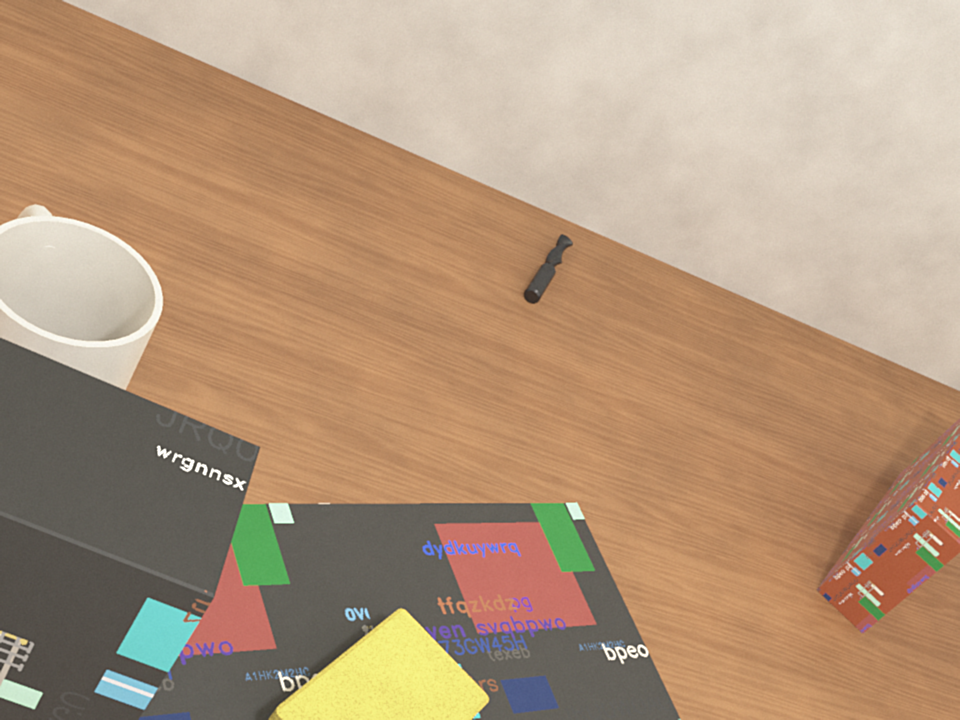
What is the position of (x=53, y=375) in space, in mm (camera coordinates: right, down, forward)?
(-131, 5, 394)

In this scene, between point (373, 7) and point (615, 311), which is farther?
point (615, 311)

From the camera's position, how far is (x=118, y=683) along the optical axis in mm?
397

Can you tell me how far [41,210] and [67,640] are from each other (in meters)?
0.243

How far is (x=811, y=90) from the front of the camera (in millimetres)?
882

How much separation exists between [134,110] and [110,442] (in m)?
0.450

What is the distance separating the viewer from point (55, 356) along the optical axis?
504 millimetres

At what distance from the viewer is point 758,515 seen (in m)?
0.812

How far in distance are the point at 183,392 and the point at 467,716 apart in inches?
8.60

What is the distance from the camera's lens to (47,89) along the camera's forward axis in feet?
2.496

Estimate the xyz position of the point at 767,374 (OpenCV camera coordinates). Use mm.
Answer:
(211, 11, 938)

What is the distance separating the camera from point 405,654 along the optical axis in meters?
0.566

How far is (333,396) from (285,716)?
0.721 feet

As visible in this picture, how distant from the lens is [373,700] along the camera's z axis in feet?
1.774

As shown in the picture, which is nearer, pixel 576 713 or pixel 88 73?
pixel 576 713

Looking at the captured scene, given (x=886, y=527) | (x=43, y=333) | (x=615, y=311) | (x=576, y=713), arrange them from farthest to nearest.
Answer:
(x=615, y=311)
(x=886, y=527)
(x=576, y=713)
(x=43, y=333)

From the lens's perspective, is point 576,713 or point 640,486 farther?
point 640,486

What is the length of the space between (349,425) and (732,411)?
1.020 feet

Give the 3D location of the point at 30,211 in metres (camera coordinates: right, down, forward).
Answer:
(-0.198, -0.065, 0.565)

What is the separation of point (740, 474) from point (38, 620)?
544 mm

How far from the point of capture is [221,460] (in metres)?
0.403

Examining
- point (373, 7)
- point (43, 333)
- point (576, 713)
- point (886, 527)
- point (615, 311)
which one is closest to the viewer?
point (43, 333)

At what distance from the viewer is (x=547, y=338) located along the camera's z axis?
0.834m
